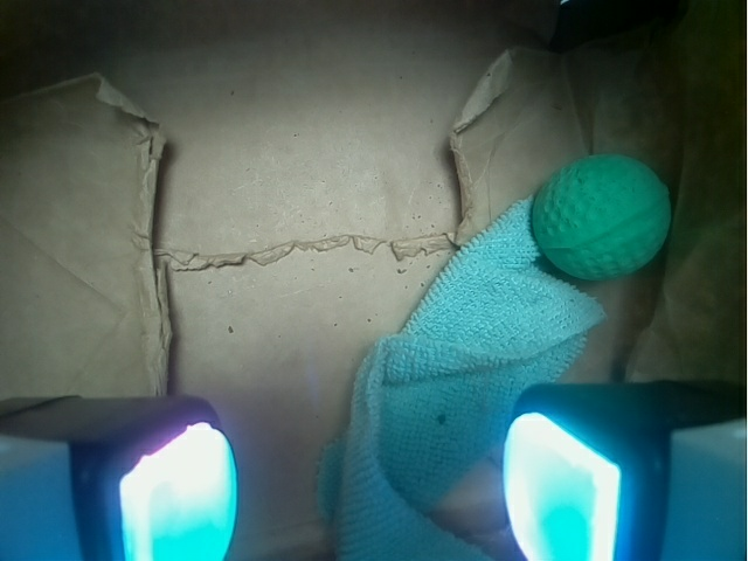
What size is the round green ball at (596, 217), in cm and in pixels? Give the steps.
Real span ≈ 3.9 cm
Opposite edges: (533, 228), (670, 205)
Span in the image = √((670 - 533)² + (228 - 205)²) = 139 px
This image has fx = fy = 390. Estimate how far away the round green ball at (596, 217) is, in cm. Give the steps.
Depth = focal length · real span / span in the image = 390 · 3.9 / 139 = 10.9 cm
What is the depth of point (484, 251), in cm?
12.7
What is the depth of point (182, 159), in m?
0.126
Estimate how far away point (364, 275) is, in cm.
13.2
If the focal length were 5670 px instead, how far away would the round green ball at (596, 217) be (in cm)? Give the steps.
Depth = focal length · real span / span in the image = 5670 · 3.9 / 139 = 159.1 cm
